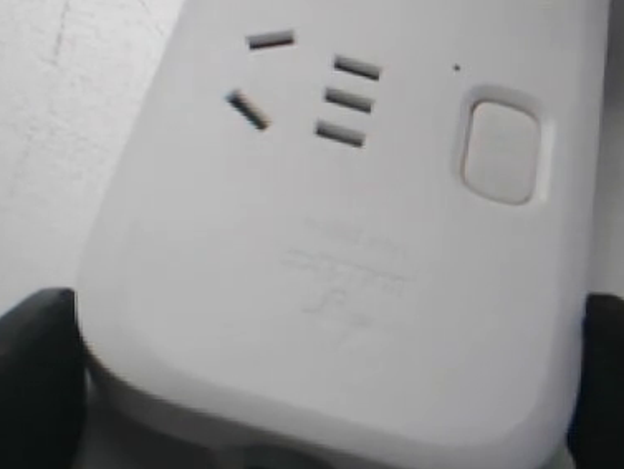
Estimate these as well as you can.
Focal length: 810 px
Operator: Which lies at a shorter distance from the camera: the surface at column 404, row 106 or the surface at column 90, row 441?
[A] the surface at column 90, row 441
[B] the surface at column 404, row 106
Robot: A
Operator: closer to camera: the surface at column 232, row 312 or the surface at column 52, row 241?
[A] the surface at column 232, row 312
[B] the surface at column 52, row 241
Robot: A
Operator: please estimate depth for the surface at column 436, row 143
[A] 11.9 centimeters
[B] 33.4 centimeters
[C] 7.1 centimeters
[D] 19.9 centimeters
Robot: A
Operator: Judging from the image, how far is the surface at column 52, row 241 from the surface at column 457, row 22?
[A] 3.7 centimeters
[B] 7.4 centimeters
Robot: B
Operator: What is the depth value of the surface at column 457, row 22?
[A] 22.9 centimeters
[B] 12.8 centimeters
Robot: B
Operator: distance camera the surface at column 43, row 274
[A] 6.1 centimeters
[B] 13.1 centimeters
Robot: B
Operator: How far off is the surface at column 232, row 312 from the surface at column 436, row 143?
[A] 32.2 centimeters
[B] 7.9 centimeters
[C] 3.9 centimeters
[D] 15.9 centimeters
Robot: C
